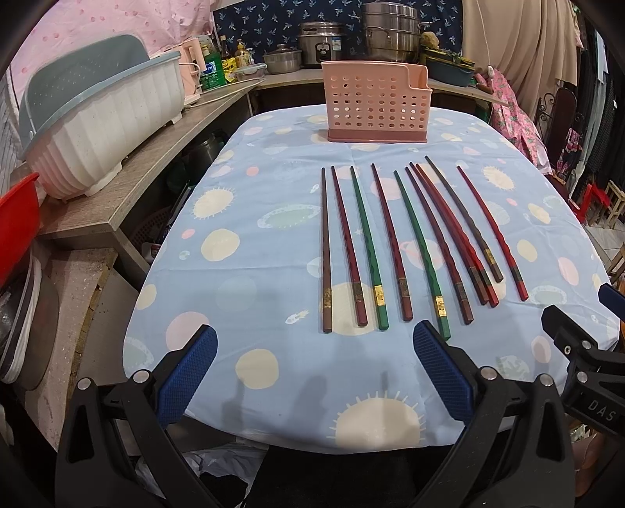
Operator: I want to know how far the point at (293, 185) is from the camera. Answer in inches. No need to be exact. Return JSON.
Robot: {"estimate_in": 12}
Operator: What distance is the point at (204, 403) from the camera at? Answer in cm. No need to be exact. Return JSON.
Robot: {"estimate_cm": 15}
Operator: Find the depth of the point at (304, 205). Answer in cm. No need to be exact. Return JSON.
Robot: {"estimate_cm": 29}
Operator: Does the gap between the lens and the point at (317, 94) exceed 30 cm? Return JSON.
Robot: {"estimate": true}
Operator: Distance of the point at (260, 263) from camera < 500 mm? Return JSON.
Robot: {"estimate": true}
